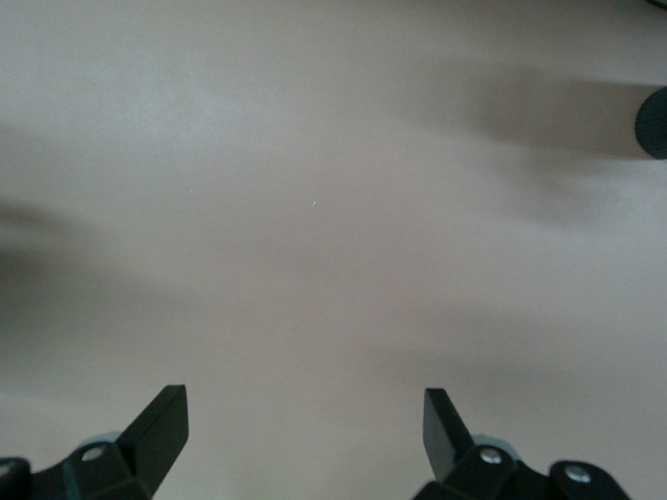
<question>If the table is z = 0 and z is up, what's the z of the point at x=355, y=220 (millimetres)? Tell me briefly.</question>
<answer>It's 0 mm up.</answer>
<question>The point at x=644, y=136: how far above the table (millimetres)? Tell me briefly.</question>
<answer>Its height is 18 mm.</answer>
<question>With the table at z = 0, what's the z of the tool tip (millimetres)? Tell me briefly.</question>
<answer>The tips are 412 mm up.</answer>
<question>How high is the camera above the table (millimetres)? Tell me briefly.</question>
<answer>It's 565 mm up.</answer>
